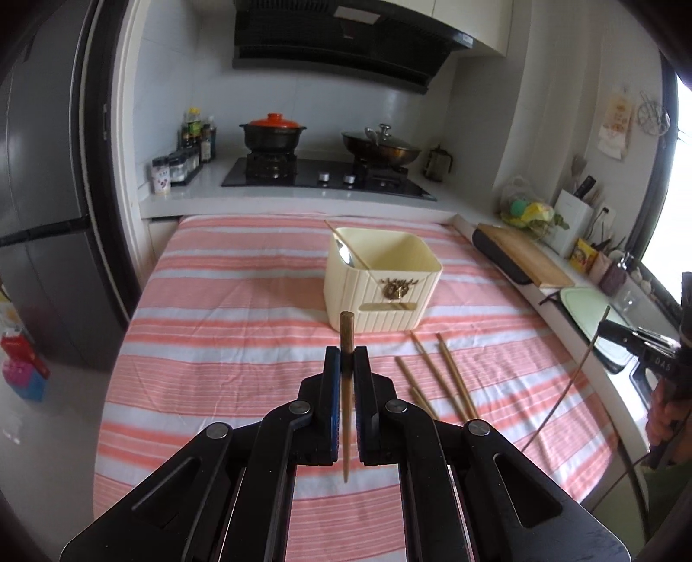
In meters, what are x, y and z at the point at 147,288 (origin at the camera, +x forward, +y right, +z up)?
(0.414, -0.378, -0.004)

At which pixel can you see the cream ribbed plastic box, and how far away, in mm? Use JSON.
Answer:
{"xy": [381, 281], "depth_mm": 367}

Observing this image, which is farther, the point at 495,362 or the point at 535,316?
the point at 535,316

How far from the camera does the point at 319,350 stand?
0.391 metres

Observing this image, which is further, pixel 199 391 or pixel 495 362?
pixel 495 362

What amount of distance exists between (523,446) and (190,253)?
727 mm

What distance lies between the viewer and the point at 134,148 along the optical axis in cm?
48.6

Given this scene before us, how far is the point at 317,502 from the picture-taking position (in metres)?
0.216

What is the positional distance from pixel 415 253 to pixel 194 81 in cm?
121.2

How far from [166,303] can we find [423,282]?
0.430 meters

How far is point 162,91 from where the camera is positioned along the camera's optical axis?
1.805 feet

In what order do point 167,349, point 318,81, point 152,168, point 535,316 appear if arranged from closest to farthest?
point 167,349, point 535,316, point 152,168, point 318,81

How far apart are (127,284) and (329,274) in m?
0.705

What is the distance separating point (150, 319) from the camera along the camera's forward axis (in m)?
0.360

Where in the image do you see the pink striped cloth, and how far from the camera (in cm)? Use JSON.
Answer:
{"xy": [225, 320], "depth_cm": 39.6}

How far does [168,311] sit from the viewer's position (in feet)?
1.254

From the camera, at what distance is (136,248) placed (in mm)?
606

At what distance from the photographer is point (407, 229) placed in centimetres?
78.9

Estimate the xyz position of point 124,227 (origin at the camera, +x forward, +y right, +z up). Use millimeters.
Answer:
(549, -615, 165)
